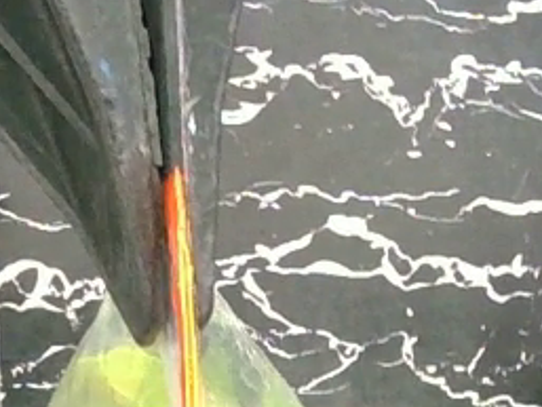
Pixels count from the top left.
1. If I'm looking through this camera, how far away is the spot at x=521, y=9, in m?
approx. 0.594m
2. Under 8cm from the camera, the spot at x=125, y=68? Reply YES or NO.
NO
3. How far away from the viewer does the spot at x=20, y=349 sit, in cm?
approx. 42.9cm
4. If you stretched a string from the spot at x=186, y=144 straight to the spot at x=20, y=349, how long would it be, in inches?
approx. 11.9in
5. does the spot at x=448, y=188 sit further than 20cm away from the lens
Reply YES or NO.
YES
